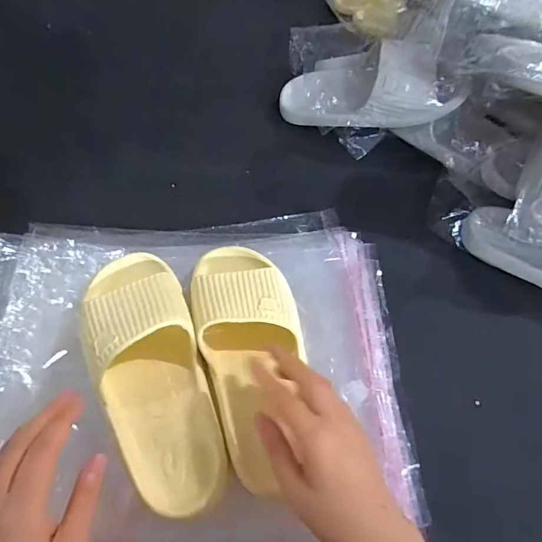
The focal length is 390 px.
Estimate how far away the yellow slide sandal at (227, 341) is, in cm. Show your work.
Edges: (223, 247), (278, 496)
True span ~ 24.5 cm
Apparent span = sqrt((278 - 223)**2 + (496 - 247)**2) = 255 px
Depth = focal length * true span / apparent span = 390 * 24.5 / 255 = 37.5 cm
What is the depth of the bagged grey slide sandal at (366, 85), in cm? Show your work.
Edges: (284, 86), (469, 85)
True span ~ 26.6 cm
Apparent span = sqrt((469 - 284)**2 + (86 - 85)**2) = 185 px
Depth = focal length * true span / apparent span = 390 * 26.6 / 185 = 56.1 cm
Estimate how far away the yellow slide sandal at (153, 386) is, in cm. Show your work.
Edges: (114, 259), (185, 518)
True span ~ 24.4 cm
Apparent span = sqrt((185 - 114)**2 + (518 - 259)**2) = 269 px
Depth = focal length * true span / apparent span = 390 * 24.4 / 269 = 35.4 cm
